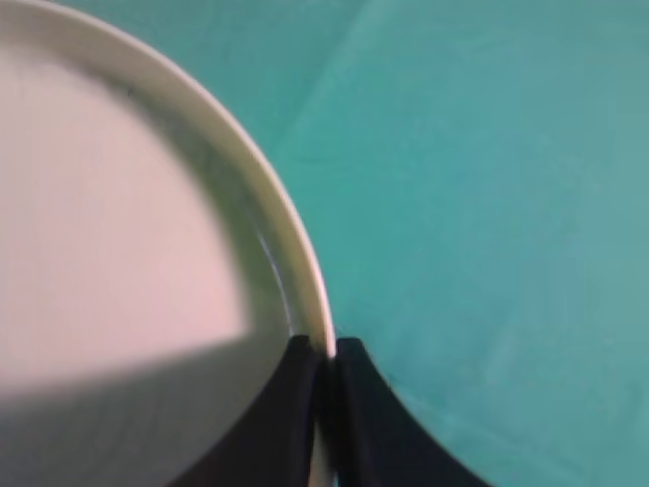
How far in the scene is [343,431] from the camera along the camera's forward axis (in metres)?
0.089

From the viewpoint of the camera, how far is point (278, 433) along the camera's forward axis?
75 mm

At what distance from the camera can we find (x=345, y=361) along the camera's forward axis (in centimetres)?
10.0

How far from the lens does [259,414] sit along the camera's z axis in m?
0.080

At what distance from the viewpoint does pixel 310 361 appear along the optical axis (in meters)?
0.100

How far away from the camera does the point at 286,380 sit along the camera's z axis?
9.1 centimetres

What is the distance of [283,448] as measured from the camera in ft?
0.232

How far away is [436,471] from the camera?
0.067m

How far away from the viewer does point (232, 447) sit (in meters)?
0.071
